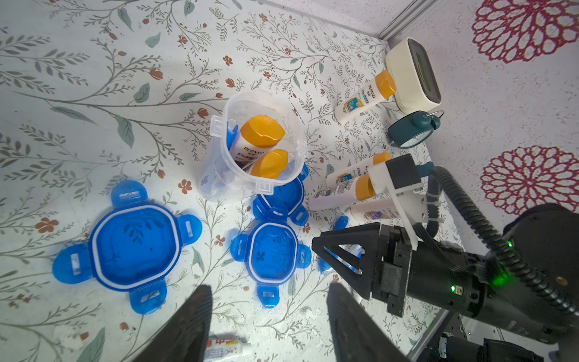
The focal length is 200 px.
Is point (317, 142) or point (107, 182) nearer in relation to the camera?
point (107, 182)

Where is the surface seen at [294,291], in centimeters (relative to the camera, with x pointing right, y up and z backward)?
(2.8, -15.2, -29.1)

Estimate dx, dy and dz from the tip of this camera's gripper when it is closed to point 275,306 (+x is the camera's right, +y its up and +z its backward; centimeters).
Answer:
(-0.1, -10.7, -17.1)

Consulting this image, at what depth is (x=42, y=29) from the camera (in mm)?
223

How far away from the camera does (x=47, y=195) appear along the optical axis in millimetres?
194

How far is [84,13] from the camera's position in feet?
0.809

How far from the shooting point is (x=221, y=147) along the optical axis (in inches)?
6.15

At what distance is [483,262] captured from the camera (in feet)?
0.623

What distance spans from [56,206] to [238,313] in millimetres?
219

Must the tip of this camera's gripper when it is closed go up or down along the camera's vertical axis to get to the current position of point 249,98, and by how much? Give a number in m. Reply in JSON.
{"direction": "up", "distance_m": 0.117}

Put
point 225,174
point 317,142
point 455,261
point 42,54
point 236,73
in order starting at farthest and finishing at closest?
point 317,142
point 236,73
point 42,54
point 455,261
point 225,174

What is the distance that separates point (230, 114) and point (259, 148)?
4.4 cm

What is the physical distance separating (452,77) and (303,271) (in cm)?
69.7

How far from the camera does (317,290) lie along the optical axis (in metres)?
0.308

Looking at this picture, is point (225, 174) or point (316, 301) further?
point (316, 301)

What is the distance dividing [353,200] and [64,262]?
31.6cm

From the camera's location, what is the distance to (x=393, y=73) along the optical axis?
607 mm

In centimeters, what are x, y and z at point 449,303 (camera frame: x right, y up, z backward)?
(16.3, -10.9, -18.9)

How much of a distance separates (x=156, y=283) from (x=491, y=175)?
0.805 metres

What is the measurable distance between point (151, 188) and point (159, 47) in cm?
18.8

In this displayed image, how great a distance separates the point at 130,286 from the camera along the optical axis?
0.669 feet

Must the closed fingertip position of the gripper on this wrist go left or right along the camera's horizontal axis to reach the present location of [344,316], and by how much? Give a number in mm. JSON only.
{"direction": "right", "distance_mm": 26}

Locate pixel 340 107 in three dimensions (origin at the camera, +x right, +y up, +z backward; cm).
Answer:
(13.6, 14.1, -42.4)

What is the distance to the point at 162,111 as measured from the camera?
26.3 cm

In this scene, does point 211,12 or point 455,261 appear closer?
point 455,261

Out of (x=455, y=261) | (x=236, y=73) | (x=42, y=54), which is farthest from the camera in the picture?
(x=236, y=73)

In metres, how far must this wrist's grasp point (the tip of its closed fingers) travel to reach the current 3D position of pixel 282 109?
0.148
